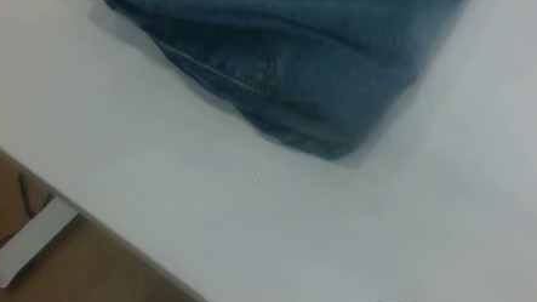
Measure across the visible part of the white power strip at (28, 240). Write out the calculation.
True span ≈ 5.9 cm
Endpoints: (19, 231), (39, 252)
Span in the image = √((39 − 19)² + (252 − 231)²) = 29 px
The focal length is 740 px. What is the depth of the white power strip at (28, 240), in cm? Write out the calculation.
Depth = focal length × true span / span in the image = 740 × 5.9 / 29 = 150.6 cm
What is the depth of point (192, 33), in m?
0.467
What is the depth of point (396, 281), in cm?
42.4
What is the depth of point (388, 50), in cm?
45.2
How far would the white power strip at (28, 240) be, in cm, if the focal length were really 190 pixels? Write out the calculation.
Depth = focal length × true span / span in the image = 190 × 5.9 / 29 = 38.7 cm
